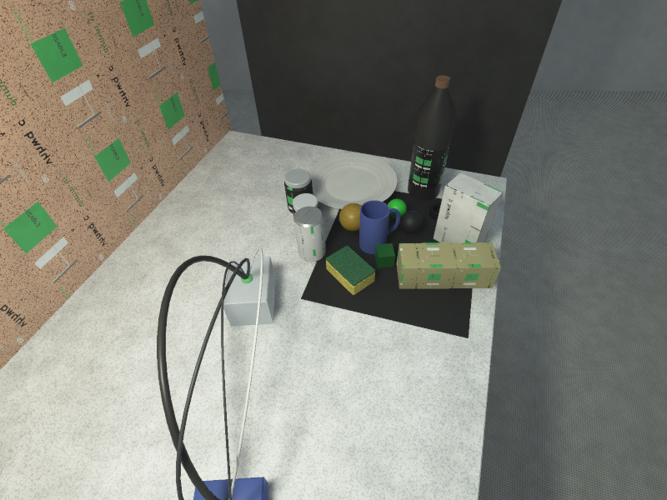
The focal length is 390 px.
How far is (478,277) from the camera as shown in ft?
2.730

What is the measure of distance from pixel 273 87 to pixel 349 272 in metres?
0.889

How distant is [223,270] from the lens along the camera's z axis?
3.025ft

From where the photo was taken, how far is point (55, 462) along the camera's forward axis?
653mm

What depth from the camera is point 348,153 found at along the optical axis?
1.183 m

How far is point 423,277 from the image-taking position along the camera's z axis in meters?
0.837

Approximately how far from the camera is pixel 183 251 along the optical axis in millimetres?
967

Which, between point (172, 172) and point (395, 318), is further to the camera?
point (172, 172)

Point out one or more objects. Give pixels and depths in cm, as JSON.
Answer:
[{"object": "cube", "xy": [384, 255], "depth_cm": 88.4}, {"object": "box", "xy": [447, 265], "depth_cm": 81.6}, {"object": "jar", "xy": [297, 185], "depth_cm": 96.4}]

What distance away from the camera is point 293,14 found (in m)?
1.216

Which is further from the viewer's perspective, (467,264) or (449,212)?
(449,212)

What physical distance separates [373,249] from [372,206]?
102 millimetres

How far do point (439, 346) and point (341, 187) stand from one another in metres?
0.524

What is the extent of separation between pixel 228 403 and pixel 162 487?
15.4 cm

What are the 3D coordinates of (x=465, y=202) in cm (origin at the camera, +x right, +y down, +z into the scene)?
(27.9, -10.1, 83.1)

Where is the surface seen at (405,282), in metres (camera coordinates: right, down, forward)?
(0.155, 0.069, 0.849)

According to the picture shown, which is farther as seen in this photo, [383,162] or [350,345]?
[383,162]

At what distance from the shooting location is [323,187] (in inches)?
43.42
